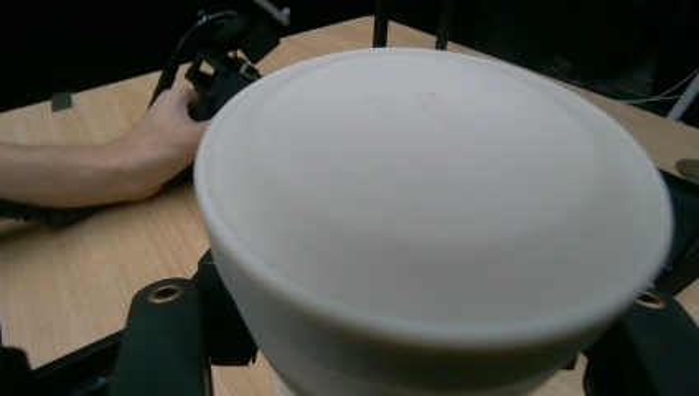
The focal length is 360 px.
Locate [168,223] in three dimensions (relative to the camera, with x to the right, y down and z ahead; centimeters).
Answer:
(-11.5, 1.7, 22.9)

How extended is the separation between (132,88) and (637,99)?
6.071 feet

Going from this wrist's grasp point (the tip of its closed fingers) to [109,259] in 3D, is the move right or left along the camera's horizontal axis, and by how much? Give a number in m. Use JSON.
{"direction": "left", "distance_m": 0.149}

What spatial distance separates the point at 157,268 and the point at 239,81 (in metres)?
0.126

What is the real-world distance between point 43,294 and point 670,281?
32.6 cm

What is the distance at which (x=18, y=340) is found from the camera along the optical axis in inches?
6.81

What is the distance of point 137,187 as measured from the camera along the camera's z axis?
0.231 m

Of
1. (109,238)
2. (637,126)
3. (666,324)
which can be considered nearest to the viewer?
(666,324)

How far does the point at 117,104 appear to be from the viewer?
0.368 m

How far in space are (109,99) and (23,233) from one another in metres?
0.202

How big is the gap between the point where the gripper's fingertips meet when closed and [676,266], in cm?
17.4

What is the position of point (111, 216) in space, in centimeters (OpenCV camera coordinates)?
(-15.6, 1.3, 23.4)

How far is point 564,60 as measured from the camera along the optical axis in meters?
1.539

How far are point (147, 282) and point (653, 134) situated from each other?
413mm

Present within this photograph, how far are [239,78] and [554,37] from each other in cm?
170.9

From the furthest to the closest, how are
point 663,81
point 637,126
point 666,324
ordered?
point 663,81 > point 637,126 > point 666,324

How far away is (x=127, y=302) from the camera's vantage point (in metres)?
0.188

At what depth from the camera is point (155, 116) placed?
9.37 inches

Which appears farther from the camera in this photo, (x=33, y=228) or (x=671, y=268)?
(x=33, y=228)

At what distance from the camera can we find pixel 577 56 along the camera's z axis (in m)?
1.513

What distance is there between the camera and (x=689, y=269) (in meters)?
0.164

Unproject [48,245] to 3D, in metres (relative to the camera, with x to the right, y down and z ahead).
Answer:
(-0.182, 0.029, 0.216)

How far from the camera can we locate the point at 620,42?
1.426 metres

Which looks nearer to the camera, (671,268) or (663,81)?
(671,268)

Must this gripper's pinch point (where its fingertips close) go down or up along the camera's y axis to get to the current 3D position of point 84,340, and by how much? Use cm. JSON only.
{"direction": "down", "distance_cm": 6.3}

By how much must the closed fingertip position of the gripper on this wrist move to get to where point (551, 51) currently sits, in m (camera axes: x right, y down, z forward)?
(0.874, -0.641, 1.439)

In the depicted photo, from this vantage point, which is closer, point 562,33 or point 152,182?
point 152,182
